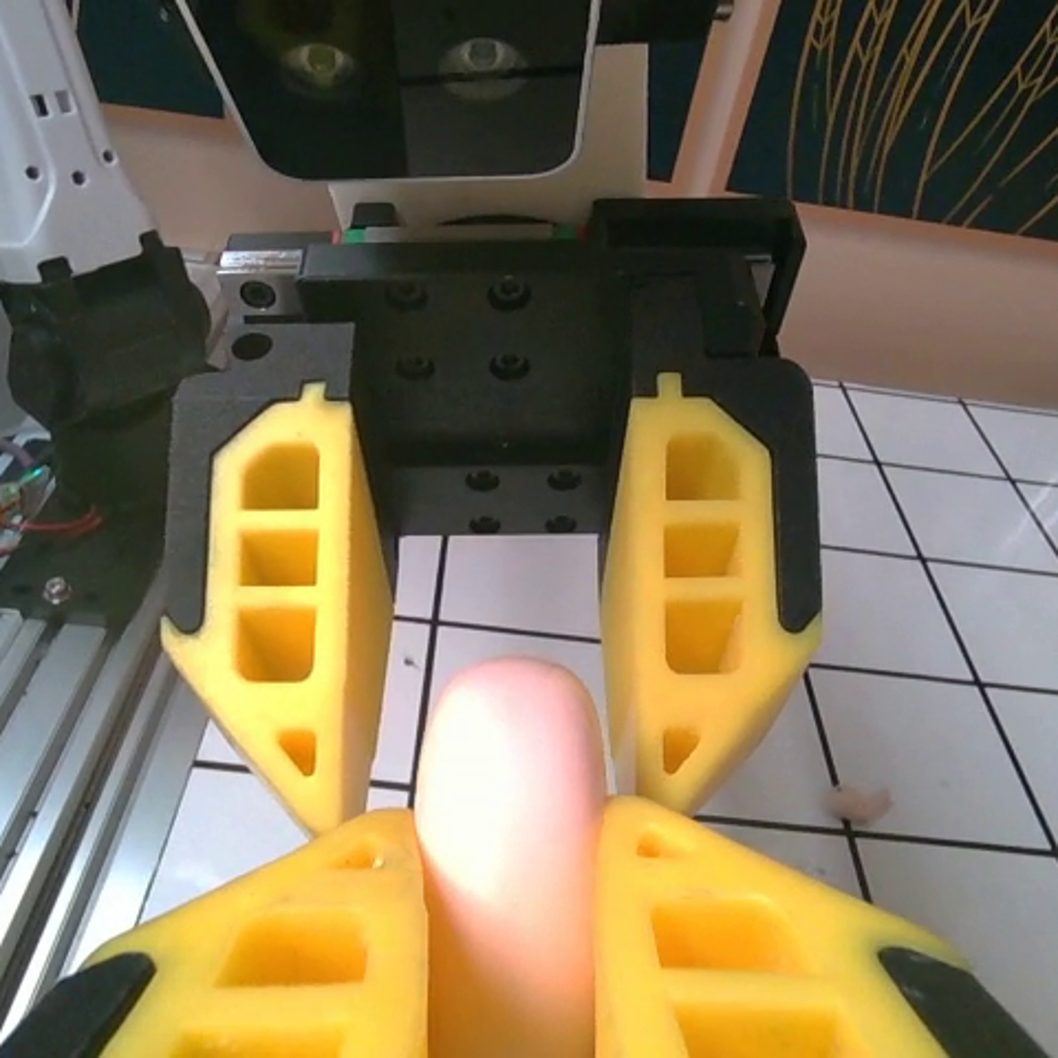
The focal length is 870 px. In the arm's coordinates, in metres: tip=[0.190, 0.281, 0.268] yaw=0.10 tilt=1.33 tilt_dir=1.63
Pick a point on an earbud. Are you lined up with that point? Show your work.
Earbud: at (856, 803)
Where the gripper would land if it went straight down: (505, 859)
Gap right in the image ≈ 0.208 m
Gap up in the image ≈ 0.175 m
Image right, in the arm's axes = (cos(yaw), sin(yaw)) = (cos(0.10), sin(0.10)) = (0.995, 0.100)
Image up, in the arm's axes = (-sin(yaw), cos(yaw)) = (-0.100, 0.995)
Move = gap right × image right + gap up × image up = 0.208 × (0.995, 0.100) + 0.175 × (-0.100, 0.995) = (0.189, 0.195) m
New position = tip + move = (0.190, 0.281) + (0.189, 0.195) = (0.379, 0.476) m
Length of the move = √(0.189² + 0.195²) = 0.272 m
Lined up (within 0.02 m)? 0.272 ≥ 0.02, so no
